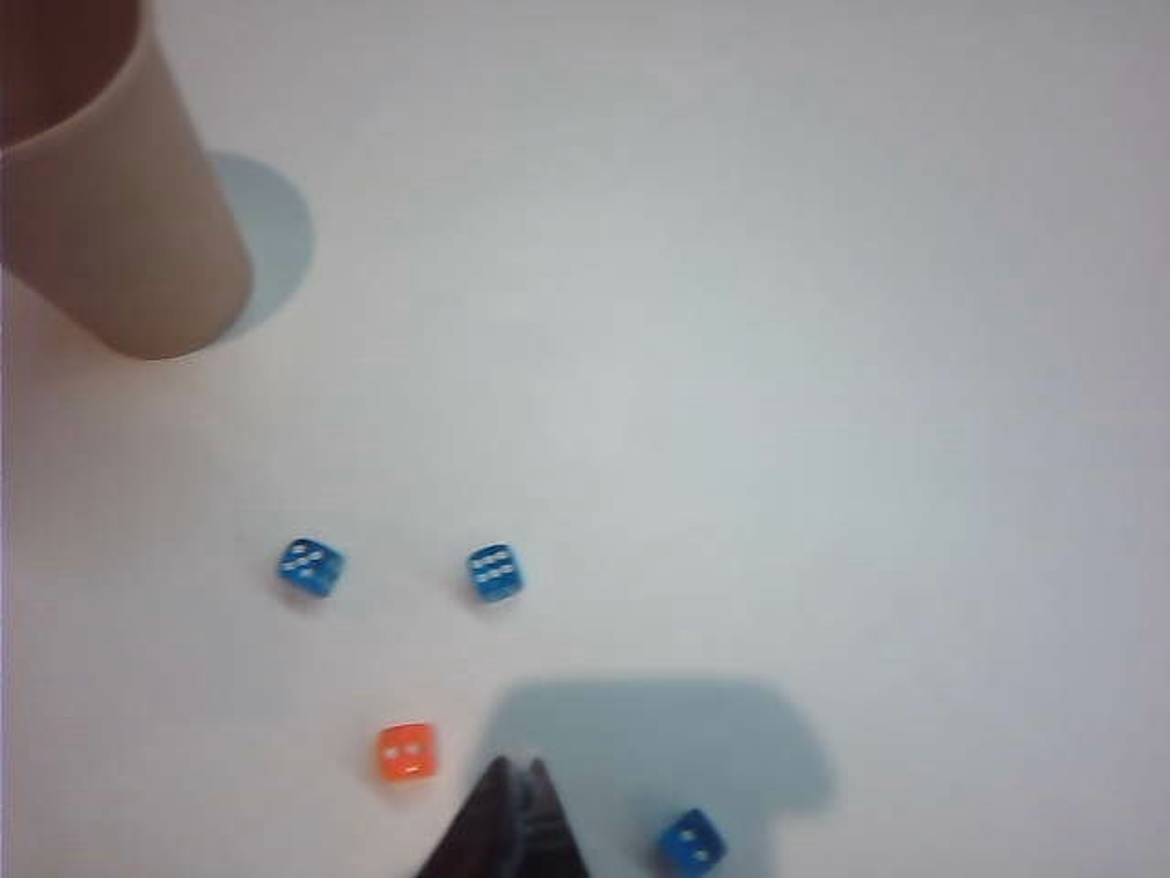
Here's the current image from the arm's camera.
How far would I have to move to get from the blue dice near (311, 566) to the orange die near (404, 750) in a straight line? 5.3 cm
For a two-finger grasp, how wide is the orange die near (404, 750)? 1.4 cm
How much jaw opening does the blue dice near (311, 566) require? 1.5 cm
